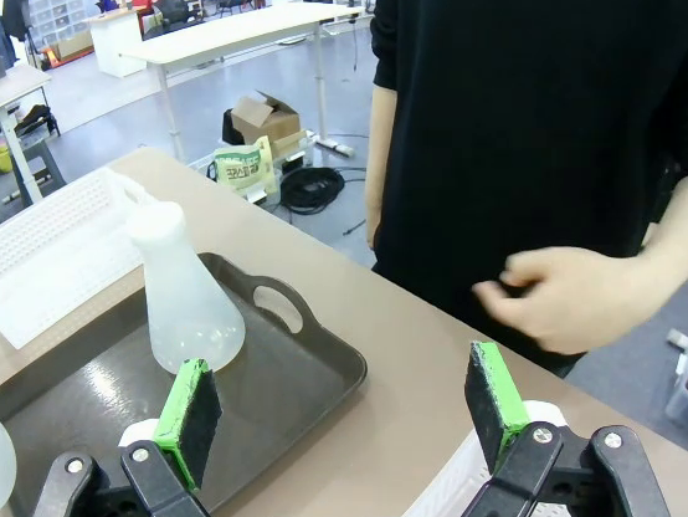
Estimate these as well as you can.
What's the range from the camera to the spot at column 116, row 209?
Approx. 0.697 meters.
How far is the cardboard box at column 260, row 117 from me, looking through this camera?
Approx. 2.214 meters.
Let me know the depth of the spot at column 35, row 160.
Approx. 2.515 meters.
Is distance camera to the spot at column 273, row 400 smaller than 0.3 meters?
No.
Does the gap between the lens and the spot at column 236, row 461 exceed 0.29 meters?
Yes.
